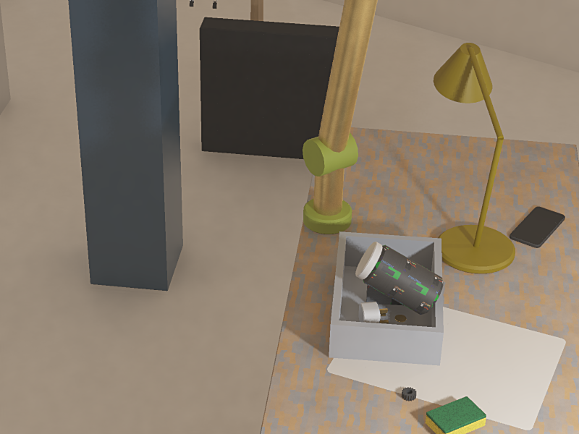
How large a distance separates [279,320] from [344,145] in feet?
4.518

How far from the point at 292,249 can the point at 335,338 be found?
1888mm

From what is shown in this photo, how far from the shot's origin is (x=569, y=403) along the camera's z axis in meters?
2.187

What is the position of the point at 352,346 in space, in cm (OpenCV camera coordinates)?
(11.3, 23.1, 225.7)

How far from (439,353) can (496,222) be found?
0.506m

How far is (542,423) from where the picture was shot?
7.027 feet

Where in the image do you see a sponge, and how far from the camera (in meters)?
(456,417), 2.111 meters

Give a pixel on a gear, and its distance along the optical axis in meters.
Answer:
[409,393], 2.196 meters

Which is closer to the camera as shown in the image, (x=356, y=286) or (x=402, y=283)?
(x=402, y=283)

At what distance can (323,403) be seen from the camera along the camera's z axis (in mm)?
2171

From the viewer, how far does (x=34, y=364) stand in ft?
11.855

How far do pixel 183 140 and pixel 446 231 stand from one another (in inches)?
89.17

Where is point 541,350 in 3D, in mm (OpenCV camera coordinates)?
(460, 244, 2307)

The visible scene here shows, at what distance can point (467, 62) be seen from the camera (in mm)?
2496

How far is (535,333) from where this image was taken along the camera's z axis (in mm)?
2348

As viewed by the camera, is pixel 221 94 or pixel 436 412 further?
pixel 221 94

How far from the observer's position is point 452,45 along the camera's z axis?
547.8 centimetres

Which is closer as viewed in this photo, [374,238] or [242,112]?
[374,238]

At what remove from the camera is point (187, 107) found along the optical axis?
194.62 inches
